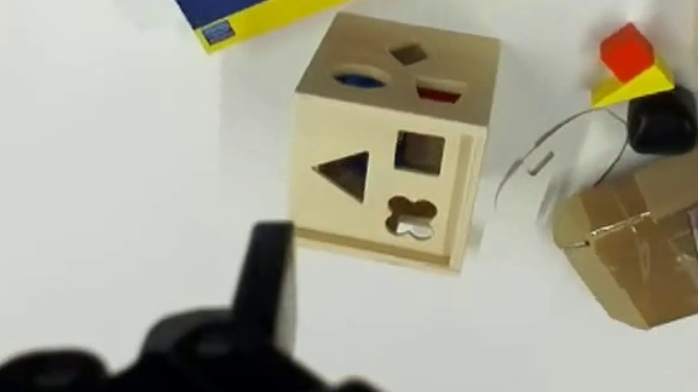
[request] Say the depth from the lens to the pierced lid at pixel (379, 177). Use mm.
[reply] ~668 millimetres
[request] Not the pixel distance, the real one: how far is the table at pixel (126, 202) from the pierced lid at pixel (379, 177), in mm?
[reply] ~343 millimetres
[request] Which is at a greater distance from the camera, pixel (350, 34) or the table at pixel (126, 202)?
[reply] The table at pixel (126, 202)
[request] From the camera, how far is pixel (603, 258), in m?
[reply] ~0.75 metres
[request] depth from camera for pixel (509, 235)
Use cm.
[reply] ~83 centimetres
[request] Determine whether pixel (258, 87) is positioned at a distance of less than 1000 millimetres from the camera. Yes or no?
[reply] Yes
